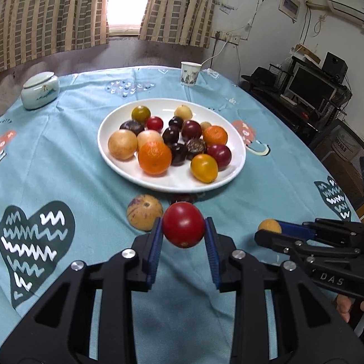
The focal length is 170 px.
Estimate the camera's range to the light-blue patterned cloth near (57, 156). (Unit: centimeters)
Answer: 24.1 centimeters.
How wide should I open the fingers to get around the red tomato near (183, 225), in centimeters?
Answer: 2.9 centimeters.
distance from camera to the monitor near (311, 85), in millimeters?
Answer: 991 millimeters.
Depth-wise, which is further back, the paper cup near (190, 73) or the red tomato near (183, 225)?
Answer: The paper cup.
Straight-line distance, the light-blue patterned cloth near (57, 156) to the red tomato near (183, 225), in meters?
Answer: 0.266 meters.
